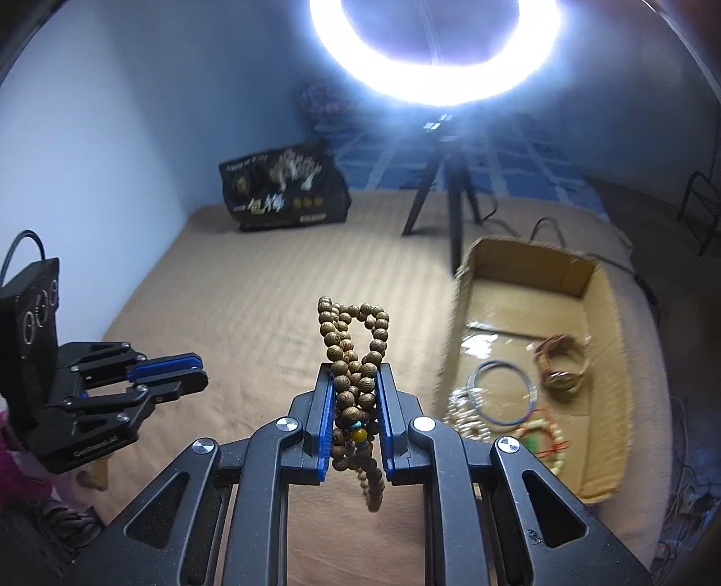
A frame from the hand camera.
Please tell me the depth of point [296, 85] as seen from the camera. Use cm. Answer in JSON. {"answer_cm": 86.5}
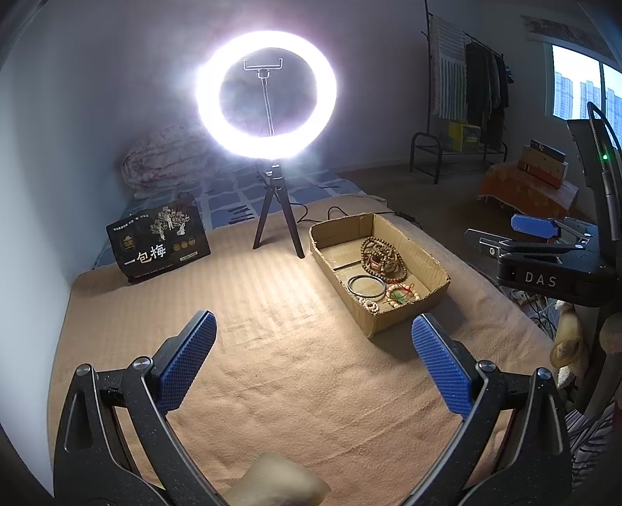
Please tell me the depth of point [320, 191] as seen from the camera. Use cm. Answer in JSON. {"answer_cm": 84.3}
